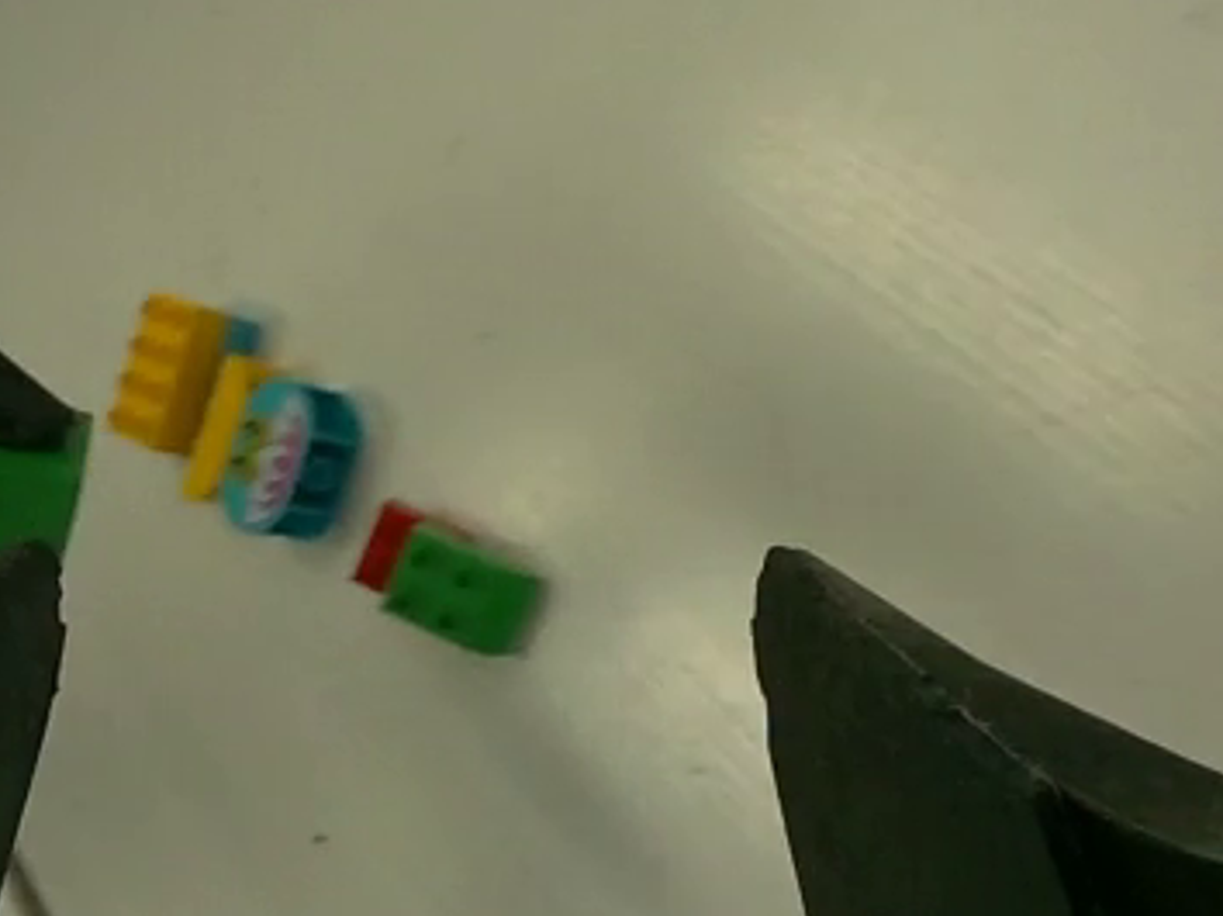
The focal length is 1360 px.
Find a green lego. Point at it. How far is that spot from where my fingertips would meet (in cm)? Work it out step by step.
Where the fingertips would meet: pixel (404, 573), depth ≈ 14.9 cm
Green lego: pixel (450, 585), depth ≈ 47.2 cm
Forward = object depth - fingertip depth = 47.2 - 14.9 = 32.3 cm
Right of the fingertips ≈ 0.5 cm
Down from the fingertips ≈ 4.4 cm
Total distance = sqrt(forward^2 + right^2 + down^2) = sqrt(32.3^2 + 0.5^2 + 4.4^2) = 32.6 cm
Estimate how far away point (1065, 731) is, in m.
0.09
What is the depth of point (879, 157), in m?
0.44
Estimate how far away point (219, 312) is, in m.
0.57
